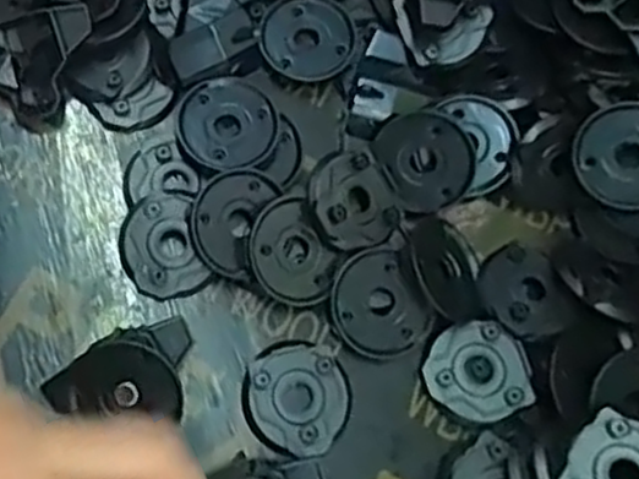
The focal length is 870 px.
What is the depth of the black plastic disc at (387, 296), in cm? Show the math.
Opposite edges: (350, 257), (401, 354)
Actual span ≈ 4.4 cm
Apparent span = √((401 - 350)² + (354 - 257)²) = 110 px
Distance = focal length × actual span / apparent span = 870 × 4.4 / 110 = 34.8 cm
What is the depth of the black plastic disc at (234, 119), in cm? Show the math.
Opposite edges: (176, 125), (279, 125)
Actual span ≈ 4.3 cm
Apparent span = 279 - 176 = 103 px
Distance = focal length × actual span / apparent span = 870 × 4.3 / 103 = 36.3 cm
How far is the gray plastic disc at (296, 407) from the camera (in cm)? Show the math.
Opposite edges: (296, 341), (296, 459)
Actual span ≈ 4.6 cm
Apparent span = 459 - 341 = 118 px
Distance = focal length × actual span / apparent span = 870 × 4.6 / 118 = 33.9 cm
